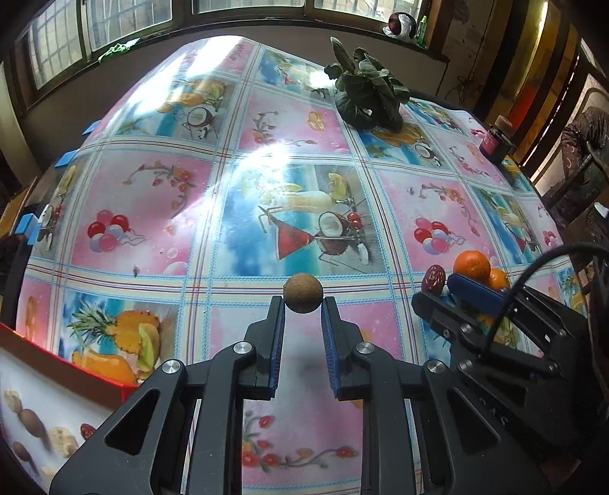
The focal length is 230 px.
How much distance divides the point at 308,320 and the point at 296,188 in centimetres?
11.8

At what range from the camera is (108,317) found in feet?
0.42

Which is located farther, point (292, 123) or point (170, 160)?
point (292, 123)

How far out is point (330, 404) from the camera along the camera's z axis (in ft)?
0.39

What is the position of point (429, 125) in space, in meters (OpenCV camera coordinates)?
(0.230, -0.223, 0.337)

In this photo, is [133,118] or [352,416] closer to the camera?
[352,416]

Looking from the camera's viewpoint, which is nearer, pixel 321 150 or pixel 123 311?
pixel 123 311

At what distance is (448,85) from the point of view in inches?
36.31

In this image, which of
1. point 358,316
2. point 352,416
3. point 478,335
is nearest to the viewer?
point 478,335

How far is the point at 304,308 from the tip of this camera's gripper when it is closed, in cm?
1.4

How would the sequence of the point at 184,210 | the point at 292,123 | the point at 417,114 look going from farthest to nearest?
the point at 417,114 → the point at 292,123 → the point at 184,210

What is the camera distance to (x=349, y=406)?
120 millimetres

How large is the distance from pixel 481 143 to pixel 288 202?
0.42 metres

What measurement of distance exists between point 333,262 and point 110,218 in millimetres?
200

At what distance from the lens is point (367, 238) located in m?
0.19

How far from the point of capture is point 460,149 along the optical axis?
0.31 m

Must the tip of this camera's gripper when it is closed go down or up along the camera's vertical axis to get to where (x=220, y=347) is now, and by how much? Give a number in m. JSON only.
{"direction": "down", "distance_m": 0.027}

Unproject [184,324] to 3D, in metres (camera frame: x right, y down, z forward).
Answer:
(-0.079, 0.051, 0.138)

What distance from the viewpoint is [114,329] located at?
12.6 centimetres

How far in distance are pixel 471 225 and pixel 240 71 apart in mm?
370

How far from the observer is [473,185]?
0.837 feet

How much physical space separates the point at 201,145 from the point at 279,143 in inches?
3.44

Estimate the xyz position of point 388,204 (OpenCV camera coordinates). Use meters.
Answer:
(0.082, -0.042, 0.210)

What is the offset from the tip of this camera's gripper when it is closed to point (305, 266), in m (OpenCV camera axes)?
(0.003, -0.022, 0.038)

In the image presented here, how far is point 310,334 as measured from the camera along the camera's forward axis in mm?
143

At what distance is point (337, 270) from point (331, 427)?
10.9 cm

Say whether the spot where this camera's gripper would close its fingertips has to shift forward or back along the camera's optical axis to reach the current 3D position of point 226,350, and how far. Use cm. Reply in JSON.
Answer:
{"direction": "back", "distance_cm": 5.4}
